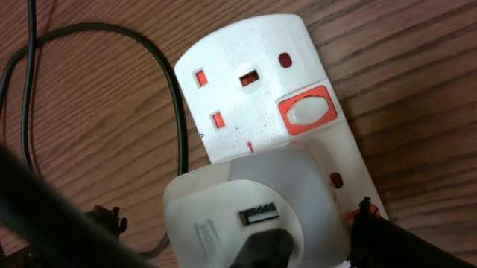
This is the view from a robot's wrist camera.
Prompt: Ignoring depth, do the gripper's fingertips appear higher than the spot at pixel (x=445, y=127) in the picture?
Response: no

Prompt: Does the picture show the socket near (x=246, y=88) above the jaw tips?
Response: yes

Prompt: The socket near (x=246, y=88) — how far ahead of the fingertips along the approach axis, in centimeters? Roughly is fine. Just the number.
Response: 4

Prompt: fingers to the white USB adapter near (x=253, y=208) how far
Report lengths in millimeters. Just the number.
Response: 20

